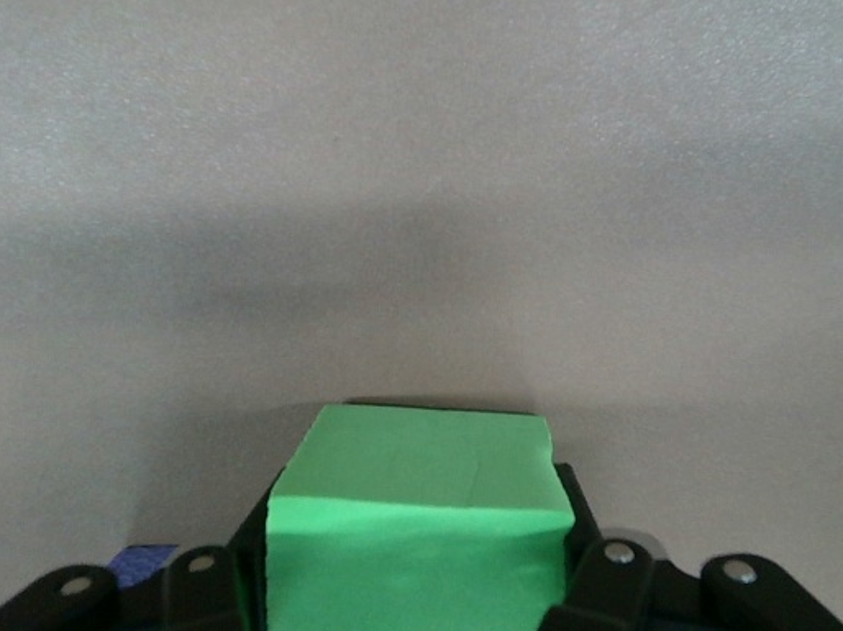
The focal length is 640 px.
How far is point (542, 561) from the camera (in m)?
0.117
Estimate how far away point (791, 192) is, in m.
0.165
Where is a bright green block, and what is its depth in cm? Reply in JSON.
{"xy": [419, 522], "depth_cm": 11.5}
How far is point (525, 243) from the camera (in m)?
0.169
